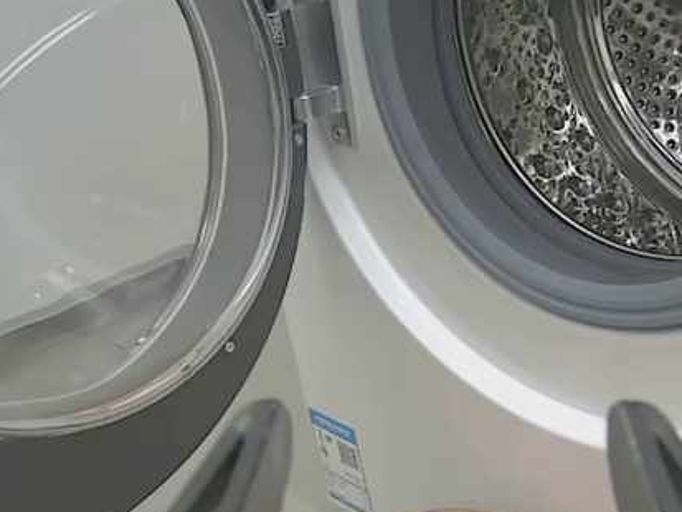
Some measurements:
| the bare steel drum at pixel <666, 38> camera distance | 434 millimeters |
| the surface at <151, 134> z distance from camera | 447 millimeters |
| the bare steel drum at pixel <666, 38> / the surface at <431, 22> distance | 146 millimeters |
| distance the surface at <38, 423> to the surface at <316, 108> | 263 millimeters |
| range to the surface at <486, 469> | 575 millimeters |
